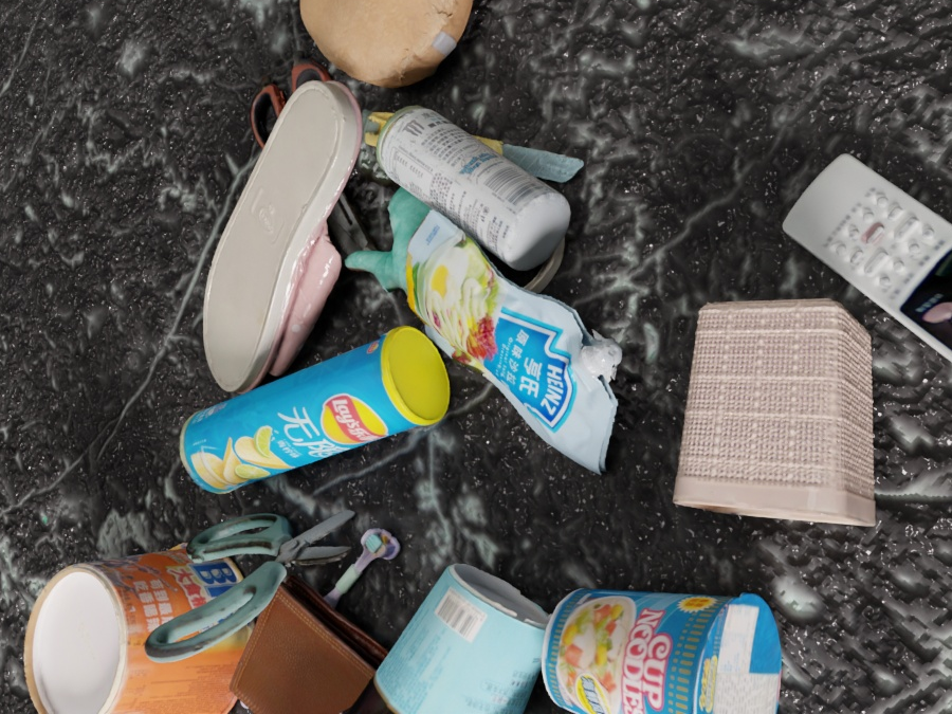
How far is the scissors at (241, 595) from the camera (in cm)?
71.3
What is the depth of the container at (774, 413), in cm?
52.8
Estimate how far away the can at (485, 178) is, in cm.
66.6
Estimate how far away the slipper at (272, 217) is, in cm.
76.3
